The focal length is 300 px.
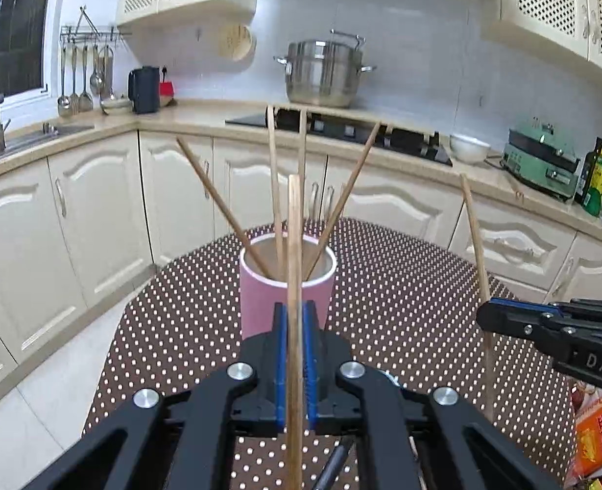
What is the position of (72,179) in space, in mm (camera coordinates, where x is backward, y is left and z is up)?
(-852, 834, 235)

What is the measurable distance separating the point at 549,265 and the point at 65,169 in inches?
65.88

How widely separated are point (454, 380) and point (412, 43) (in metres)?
1.240

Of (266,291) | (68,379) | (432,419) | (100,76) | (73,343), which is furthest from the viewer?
(100,76)

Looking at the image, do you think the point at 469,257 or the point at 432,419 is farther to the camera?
the point at 469,257

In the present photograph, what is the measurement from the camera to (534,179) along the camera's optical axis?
76.9 cm

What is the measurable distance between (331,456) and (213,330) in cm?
18.4

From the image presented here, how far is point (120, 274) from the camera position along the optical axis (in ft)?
4.046

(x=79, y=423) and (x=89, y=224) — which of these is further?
(x=89, y=224)

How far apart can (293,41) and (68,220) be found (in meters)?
1.218

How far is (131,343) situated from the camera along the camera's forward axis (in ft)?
0.904

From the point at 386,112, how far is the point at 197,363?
122.1 cm

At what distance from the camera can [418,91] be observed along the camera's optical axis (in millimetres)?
1078

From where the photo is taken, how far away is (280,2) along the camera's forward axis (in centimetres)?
105.9

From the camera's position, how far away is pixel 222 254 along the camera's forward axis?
0.441 meters

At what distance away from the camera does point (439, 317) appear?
36.6cm

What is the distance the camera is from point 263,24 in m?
1.137

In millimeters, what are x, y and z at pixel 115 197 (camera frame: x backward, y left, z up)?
(-1082, 774, 195)

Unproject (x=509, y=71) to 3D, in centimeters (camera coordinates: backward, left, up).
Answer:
(-87.5, -88.2, 71.1)

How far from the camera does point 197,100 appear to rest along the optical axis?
1439mm

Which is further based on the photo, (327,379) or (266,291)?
(266,291)

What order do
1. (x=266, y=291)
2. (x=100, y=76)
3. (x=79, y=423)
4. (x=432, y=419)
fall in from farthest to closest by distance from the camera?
1. (x=100, y=76)
2. (x=79, y=423)
3. (x=266, y=291)
4. (x=432, y=419)

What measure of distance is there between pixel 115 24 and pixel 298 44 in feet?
3.937
